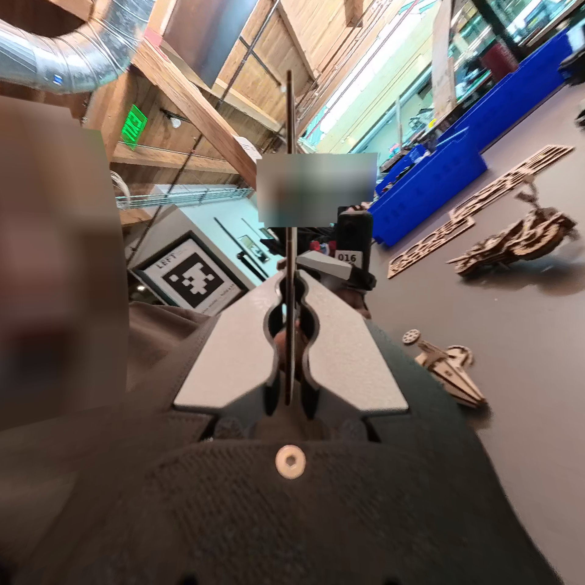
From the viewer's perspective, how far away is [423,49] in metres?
4.930

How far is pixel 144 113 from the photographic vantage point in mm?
3082

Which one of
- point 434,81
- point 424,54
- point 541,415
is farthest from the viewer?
point 424,54

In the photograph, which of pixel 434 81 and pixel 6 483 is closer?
pixel 6 483

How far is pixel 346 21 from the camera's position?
4.778 metres

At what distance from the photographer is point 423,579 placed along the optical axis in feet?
0.121

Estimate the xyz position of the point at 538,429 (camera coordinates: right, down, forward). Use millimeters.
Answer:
(144, 80, 144)

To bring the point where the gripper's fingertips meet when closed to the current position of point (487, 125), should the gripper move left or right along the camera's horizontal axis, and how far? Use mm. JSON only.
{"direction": "right", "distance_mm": 561}

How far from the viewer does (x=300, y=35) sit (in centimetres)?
366.4

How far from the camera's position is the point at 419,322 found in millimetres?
309

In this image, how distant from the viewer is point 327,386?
0.228 ft

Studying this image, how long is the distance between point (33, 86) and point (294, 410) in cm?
233.6

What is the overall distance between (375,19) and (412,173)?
647.2 centimetres

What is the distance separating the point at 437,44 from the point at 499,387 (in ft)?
5.087

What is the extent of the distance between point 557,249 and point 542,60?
776 millimetres

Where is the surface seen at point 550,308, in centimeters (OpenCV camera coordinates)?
(20.5, 1.3, 19.5)

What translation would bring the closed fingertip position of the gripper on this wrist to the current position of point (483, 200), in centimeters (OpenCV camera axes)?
(34.3, -15.0, 28.7)

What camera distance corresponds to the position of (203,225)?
4.529m

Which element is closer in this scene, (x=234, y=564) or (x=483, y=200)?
(x=234, y=564)

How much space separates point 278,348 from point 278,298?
0.888ft

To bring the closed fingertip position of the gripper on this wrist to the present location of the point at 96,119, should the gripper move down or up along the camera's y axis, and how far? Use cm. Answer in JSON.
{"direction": "up", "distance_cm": 150.9}

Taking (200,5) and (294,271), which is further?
(200,5)

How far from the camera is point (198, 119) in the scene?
196.4 cm

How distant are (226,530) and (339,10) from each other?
21.943 feet

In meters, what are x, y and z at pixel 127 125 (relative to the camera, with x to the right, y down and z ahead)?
(-1.655, -1.677, 2.458)

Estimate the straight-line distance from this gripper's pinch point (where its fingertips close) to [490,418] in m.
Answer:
0.168

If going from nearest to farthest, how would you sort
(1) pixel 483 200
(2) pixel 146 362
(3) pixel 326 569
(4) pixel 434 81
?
(3) pixel 326 569 < (2) pixel 146 362 < (1) pixel 483 200 < (4) pixel 434 81
